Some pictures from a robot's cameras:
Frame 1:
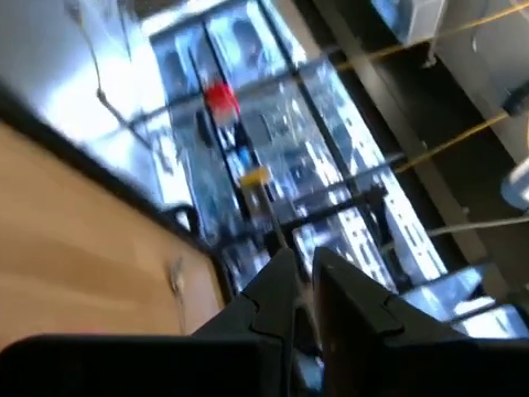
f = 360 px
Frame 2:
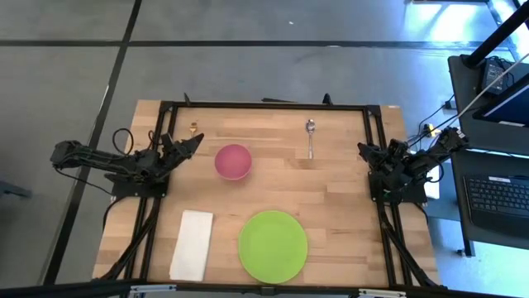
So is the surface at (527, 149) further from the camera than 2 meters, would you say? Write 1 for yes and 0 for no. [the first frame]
1
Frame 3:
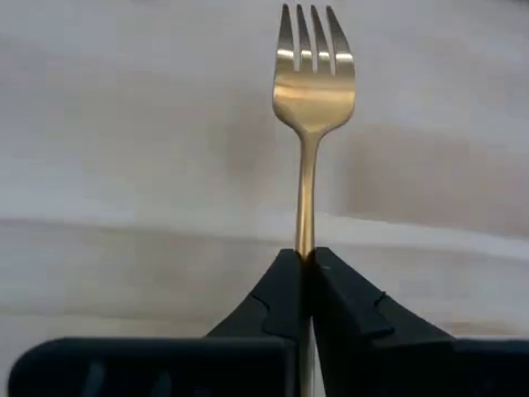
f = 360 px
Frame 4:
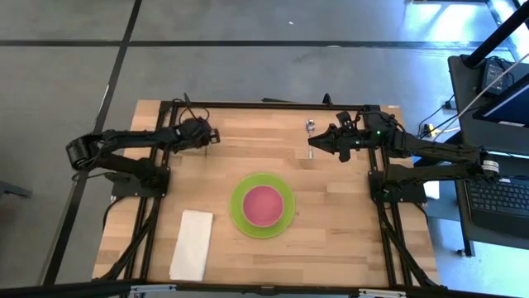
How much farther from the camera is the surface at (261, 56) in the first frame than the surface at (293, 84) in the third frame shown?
4.35 meters
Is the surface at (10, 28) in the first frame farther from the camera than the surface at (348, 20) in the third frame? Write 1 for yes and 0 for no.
1
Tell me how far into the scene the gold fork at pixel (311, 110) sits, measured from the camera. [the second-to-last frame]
about 0.10 meters
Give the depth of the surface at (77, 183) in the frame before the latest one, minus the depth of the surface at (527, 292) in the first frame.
-2.83 meters
